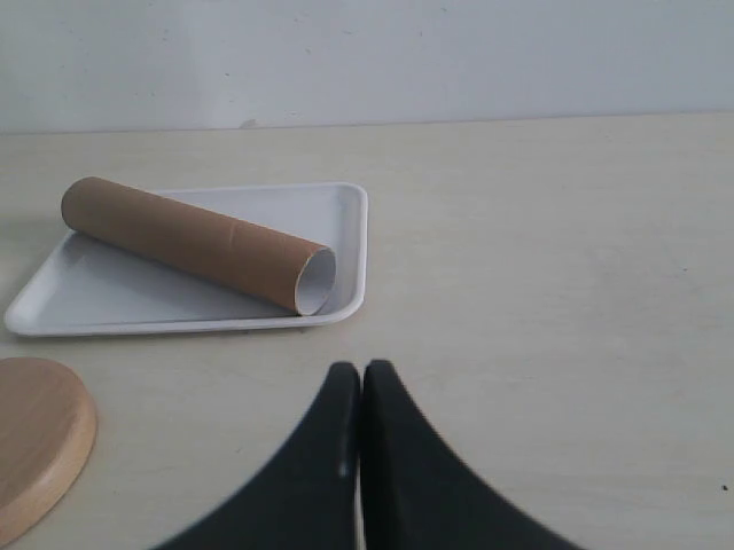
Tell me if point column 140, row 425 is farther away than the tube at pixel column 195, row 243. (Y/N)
N
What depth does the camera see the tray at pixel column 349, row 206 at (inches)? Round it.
about 20 inches
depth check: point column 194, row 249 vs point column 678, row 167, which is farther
point column 678, row 167
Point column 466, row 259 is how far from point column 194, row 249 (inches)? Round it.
about 8 inches
